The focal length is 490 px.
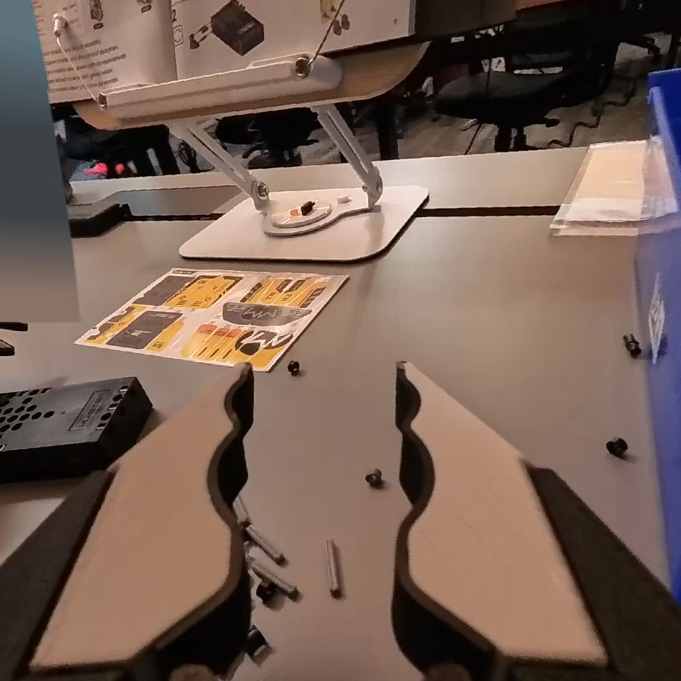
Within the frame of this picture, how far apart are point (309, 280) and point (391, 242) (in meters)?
0.08

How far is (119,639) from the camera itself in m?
0.06

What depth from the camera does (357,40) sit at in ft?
1.07

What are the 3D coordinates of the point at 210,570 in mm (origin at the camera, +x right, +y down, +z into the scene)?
(-20, 35, 69)

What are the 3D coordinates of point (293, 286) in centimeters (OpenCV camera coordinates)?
(-3.8, -4.0, 40.7)

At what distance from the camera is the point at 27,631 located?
5.9 cm

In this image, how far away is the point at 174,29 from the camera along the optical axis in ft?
1.28

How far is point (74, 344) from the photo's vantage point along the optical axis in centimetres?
39.7

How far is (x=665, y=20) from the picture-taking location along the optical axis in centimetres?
143.7

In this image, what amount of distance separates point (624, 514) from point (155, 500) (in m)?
0.18

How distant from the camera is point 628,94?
3.44m

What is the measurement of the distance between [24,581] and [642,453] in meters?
0.23

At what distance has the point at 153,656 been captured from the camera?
0.06m

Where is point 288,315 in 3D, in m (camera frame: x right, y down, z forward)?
(-0.039, -0.015, 0.371)

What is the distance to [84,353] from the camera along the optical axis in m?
0.38
